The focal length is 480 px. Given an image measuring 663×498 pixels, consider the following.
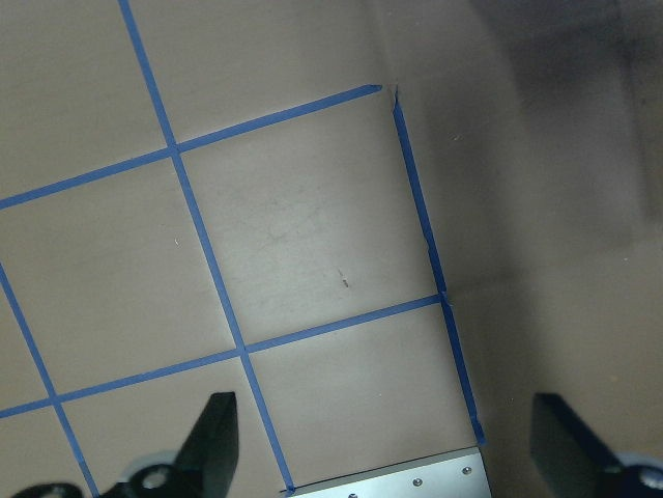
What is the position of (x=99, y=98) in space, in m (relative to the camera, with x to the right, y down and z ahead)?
(-0.251, -0.161, 0.509)

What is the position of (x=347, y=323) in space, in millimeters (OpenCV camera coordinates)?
(13, 84, 548)

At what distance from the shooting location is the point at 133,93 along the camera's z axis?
50.7 centimetres

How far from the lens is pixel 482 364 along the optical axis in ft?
1.81

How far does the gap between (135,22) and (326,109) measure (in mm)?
216

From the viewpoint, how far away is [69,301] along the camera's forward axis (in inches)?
21.85

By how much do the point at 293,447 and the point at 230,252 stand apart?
250 millimetres

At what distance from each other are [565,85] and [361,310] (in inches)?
12.54

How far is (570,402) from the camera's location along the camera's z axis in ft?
1.82

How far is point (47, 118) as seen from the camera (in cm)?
51.5

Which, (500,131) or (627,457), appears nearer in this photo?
(500,131)

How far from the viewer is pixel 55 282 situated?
1.808 feet

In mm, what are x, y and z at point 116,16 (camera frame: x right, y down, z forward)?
(-226, -240, 492)

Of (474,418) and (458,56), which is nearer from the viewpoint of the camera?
(458,56)

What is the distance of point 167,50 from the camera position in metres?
0.50

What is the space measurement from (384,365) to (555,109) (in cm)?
33.3

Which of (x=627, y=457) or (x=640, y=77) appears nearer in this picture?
(x=640, y=77)

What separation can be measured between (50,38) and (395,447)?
594 millimetres

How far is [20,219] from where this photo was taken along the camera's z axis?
538 millimetres

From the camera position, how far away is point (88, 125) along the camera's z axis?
515 mm

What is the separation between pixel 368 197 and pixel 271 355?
0.21 meters
